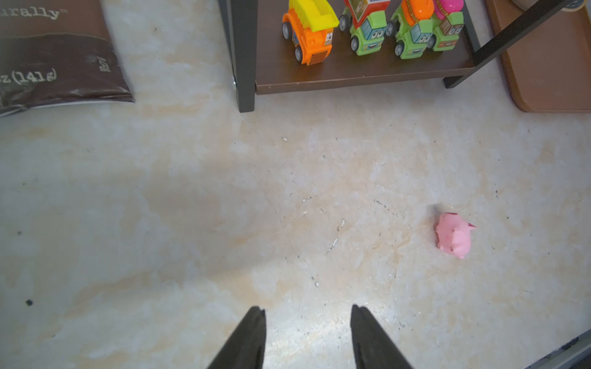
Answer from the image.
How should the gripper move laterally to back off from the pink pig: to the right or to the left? left
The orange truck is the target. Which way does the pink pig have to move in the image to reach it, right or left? left
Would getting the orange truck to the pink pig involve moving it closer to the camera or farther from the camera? farther
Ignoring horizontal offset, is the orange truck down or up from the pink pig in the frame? up
